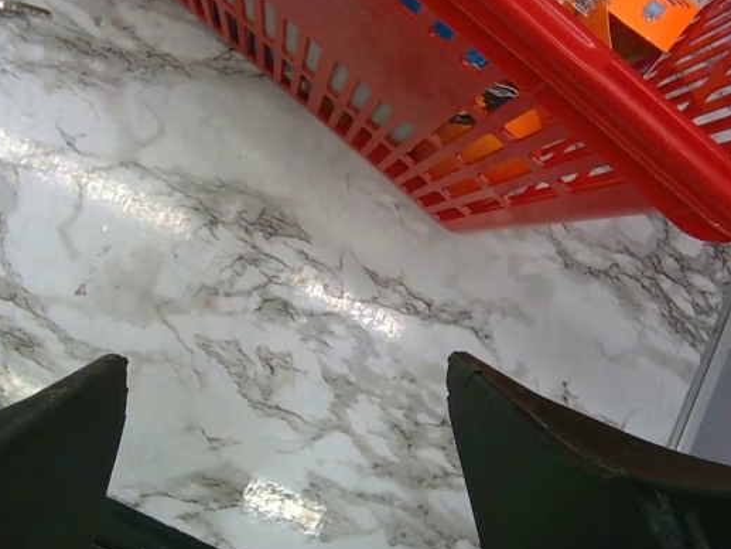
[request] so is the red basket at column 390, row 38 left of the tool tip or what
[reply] no
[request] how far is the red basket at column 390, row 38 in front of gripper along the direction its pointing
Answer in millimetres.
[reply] roughly 132 millimetres
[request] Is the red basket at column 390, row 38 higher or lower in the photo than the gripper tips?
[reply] higher
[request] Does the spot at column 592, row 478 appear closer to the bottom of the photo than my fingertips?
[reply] yes
